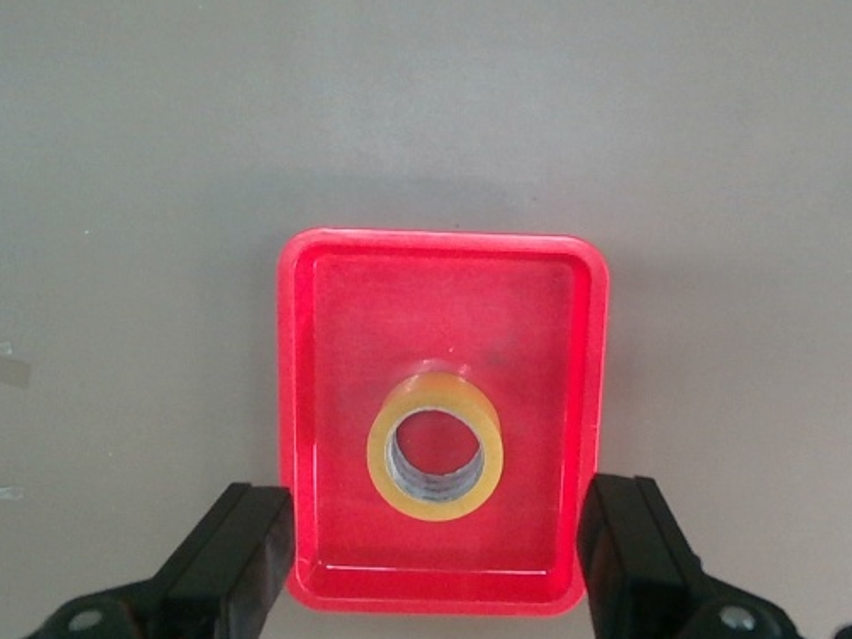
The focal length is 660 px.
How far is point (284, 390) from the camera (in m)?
0.548
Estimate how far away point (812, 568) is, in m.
0.599
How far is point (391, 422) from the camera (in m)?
0.532
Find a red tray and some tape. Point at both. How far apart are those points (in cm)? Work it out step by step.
Red tray: pixel (500, 311), depth ≈ 56.3 cm
Tape: pixel (417, 493), depth ≈ 54.9 cm
Offset in the image plane ≈ 16.7 cm
Depth offset = 56.3 − 54.9 = 1.4 cm
Distance = √(offset in the image plane² + depth offset²) = √(16.7² + 1.4²) = 16.8 cm
